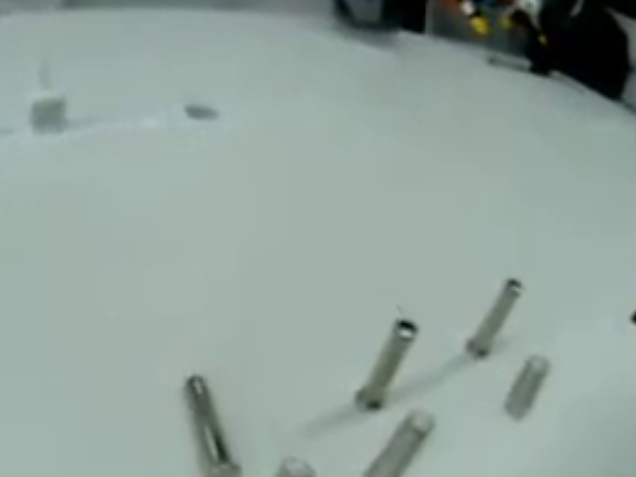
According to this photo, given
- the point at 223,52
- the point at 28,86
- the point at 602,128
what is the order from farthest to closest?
the point at 602,128 → the point at 223,52 → the point at 28,86

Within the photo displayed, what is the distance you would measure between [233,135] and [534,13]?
136.1 centimetres

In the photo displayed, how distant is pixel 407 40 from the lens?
1267 mm

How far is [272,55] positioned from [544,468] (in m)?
0.741

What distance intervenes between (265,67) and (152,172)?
390mm

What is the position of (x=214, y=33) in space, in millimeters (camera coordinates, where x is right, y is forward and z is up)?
(-183, 877, 375)

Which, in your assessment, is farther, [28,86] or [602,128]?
[602,128]

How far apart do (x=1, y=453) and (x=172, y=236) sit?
7.82 inches

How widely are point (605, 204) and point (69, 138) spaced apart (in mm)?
684

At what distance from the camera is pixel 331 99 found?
2.254ft

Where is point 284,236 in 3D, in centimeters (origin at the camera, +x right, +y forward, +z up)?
(-2.5, 39.3, 0.2)

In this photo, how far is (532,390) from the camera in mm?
303

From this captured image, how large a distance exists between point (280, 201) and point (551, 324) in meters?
0.245

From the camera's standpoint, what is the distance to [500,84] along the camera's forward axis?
1132 mm

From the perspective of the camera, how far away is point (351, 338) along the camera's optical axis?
0.318m

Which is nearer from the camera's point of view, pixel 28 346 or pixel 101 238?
pixel 28 346

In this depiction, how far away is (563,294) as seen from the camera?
42.6 centimetres

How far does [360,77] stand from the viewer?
825 millimetres

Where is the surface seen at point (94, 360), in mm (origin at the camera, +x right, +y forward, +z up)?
(-119, 253, -64)

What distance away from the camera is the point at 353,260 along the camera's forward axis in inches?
15.29

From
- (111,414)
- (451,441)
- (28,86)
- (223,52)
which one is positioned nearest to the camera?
(111,414)

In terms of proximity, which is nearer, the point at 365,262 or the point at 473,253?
the point at 365,262

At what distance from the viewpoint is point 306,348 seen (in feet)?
0.986
